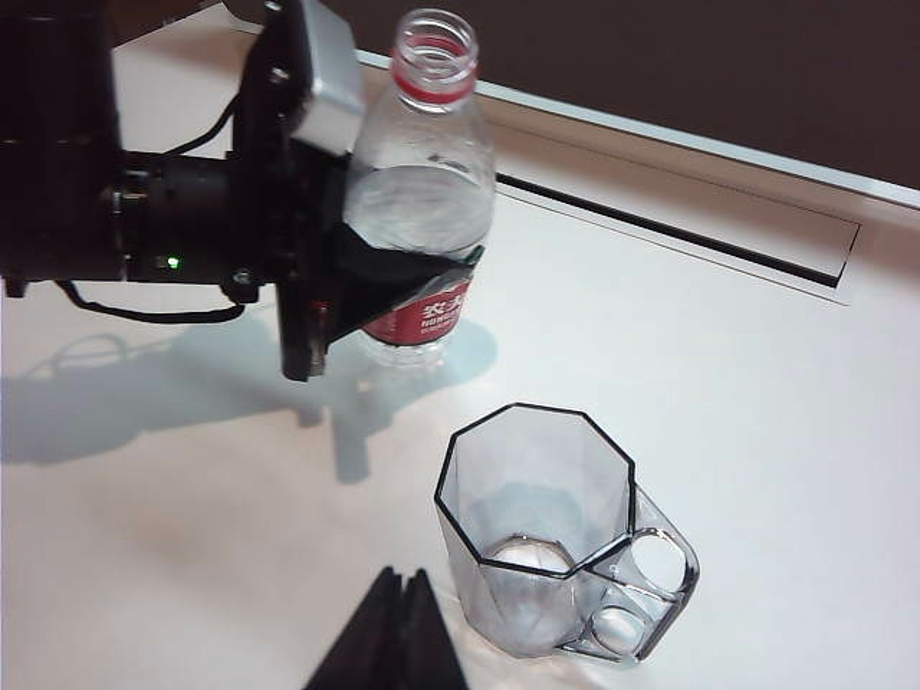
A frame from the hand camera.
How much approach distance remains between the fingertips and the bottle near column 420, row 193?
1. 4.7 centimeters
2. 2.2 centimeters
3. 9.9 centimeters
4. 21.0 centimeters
4. 21.0 centimeters
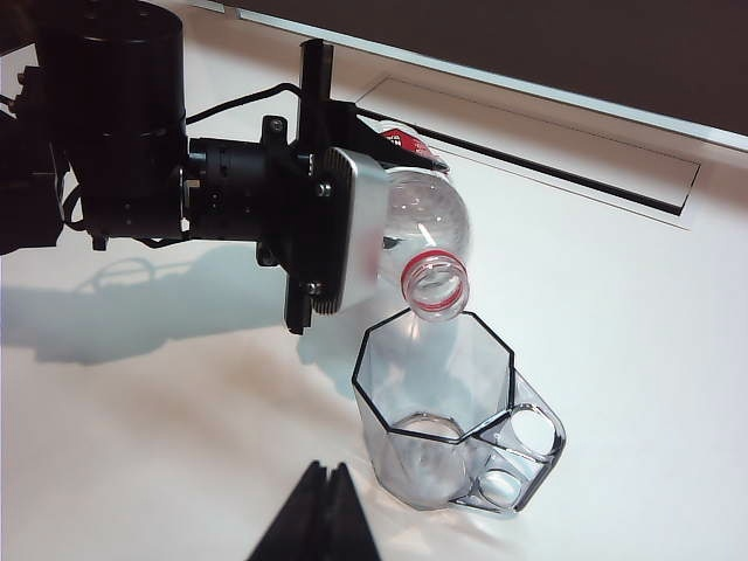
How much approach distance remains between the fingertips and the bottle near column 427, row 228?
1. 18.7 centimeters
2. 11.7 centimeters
1. 18.7 centimeters
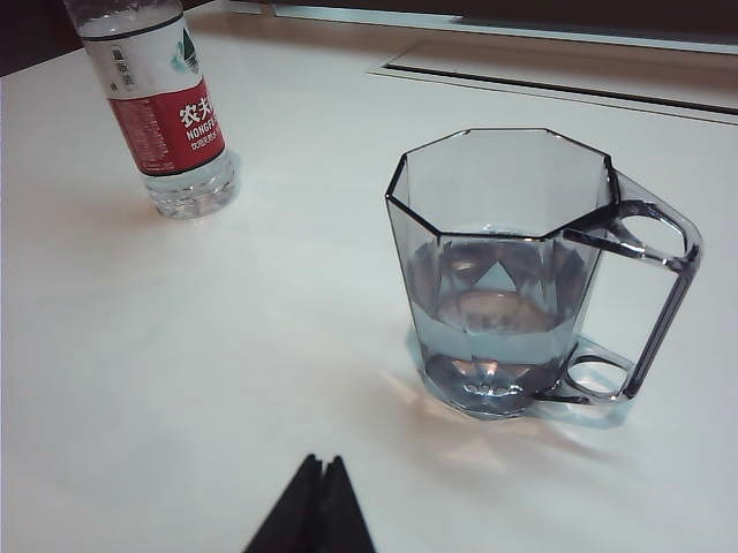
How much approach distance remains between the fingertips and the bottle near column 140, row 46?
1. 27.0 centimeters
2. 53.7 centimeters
1. 27.0 centimeters
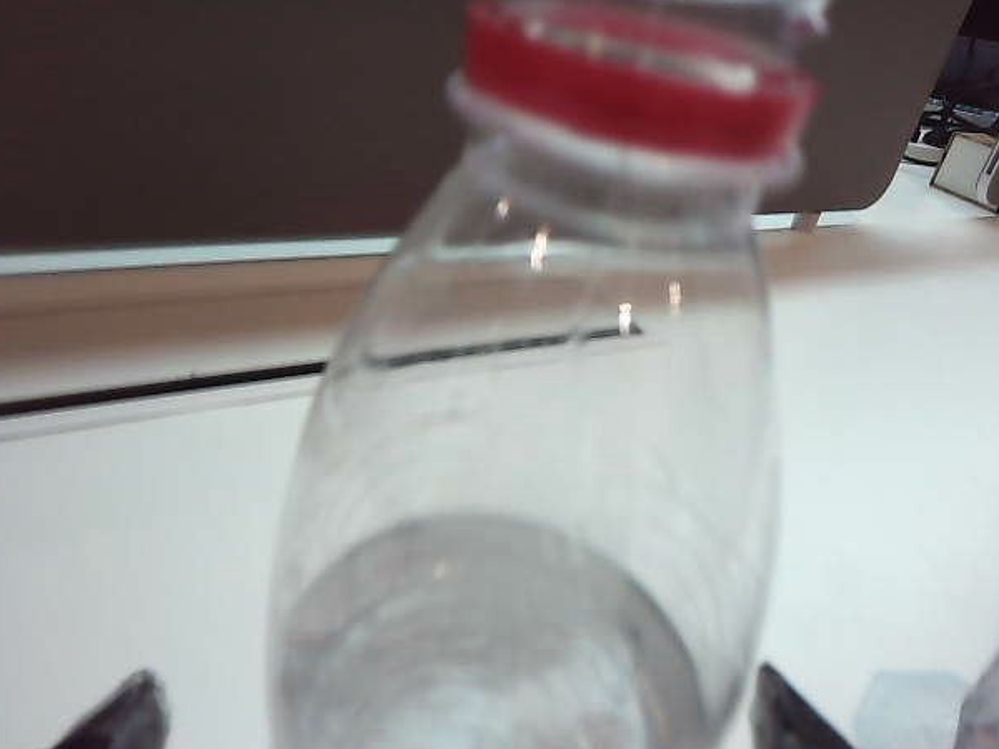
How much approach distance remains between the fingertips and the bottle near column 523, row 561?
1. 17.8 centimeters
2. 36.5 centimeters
1. 17.8 centimeters
